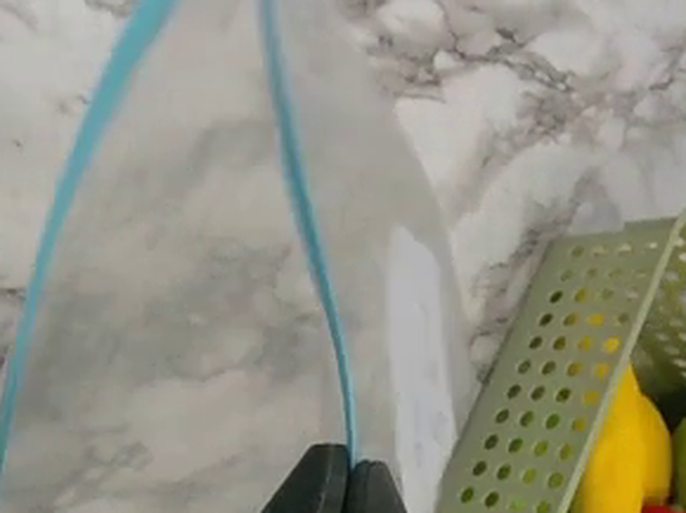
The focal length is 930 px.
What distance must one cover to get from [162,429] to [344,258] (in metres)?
0.116

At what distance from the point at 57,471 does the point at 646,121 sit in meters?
0.426

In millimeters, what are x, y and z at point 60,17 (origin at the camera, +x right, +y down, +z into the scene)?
(-98, -82, 338)

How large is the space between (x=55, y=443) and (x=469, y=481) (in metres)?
0.204

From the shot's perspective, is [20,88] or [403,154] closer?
[20,88]

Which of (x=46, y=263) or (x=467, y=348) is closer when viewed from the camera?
(x=46, y=263)

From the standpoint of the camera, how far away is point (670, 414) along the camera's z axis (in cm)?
54.9

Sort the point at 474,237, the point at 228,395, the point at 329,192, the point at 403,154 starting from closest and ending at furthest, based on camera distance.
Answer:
the point at 228,395
the point at 329,192
the point at 403,154
the point at 474,237

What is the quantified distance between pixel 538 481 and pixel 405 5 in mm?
230

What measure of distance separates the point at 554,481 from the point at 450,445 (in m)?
0.071

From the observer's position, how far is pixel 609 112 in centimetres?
56.3

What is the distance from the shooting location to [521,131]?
50.7 cm

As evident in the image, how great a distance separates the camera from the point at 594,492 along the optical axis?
0.438 m

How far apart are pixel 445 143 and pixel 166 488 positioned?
0.219 metres

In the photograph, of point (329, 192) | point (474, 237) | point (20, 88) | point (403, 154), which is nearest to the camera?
point (20, 88)

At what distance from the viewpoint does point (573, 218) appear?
539mm

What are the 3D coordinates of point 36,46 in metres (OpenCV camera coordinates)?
(-0.105, -0.071, 0.332)

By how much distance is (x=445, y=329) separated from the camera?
0.465m

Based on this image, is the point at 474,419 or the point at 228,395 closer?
the point at 228,395

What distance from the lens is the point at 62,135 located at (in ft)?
1.106

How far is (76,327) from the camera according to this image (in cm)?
33.7

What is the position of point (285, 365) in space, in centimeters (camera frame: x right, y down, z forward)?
(-2.5, 4.7, 39.8)

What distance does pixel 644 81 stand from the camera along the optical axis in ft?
1.932
